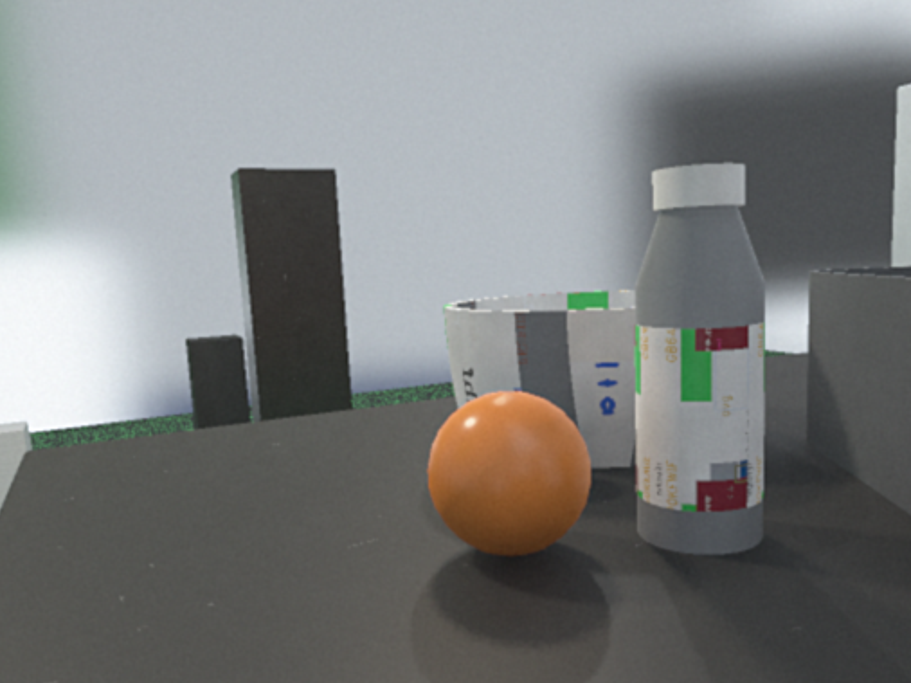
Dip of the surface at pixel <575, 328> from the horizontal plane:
88°
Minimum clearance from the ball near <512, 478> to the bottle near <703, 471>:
0.02 metres
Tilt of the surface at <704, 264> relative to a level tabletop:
71°
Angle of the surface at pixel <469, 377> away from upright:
7°
